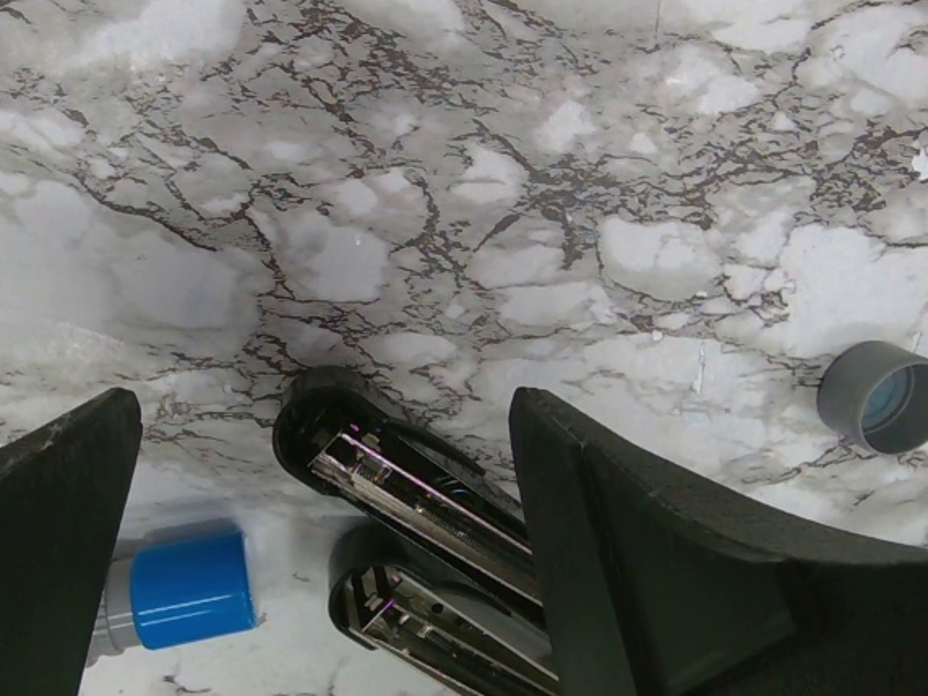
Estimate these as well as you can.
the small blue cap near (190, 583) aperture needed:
0.031 meters
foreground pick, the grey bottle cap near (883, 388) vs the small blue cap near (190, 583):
The small blue cap
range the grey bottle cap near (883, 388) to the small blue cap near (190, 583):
0.222 meters
